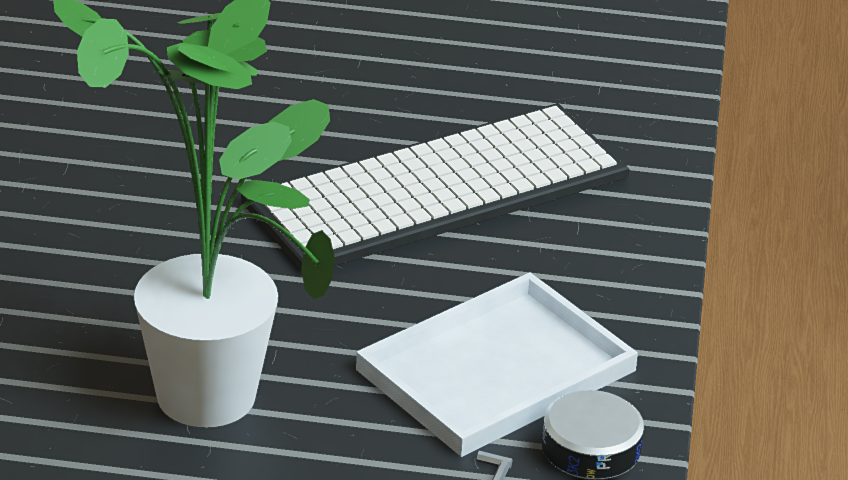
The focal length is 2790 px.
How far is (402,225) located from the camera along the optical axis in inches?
102.85

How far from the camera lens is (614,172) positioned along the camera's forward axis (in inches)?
106.62

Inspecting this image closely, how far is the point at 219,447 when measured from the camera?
2.367m

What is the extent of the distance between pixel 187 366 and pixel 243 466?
98mm

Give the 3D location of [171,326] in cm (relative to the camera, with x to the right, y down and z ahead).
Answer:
(-21.1, 7.2, 232.2)

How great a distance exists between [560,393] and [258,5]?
0.456 m

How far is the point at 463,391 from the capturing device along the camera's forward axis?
8.001 ft

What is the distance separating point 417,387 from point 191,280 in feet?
0.736

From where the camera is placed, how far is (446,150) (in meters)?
2.718

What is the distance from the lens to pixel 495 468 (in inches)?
92.97

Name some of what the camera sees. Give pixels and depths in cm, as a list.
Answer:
- keyboard (444,184): 267.6 cm

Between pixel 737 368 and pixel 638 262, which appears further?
pixel 737 368

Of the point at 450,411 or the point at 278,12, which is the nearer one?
the point at 450,411

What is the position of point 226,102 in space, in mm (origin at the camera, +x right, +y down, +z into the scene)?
(-199, -138, 2800)

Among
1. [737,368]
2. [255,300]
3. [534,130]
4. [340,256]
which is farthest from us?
[737,368]

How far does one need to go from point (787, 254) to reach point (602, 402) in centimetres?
181.9

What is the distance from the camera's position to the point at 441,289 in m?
2.563

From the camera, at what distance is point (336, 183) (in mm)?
2663
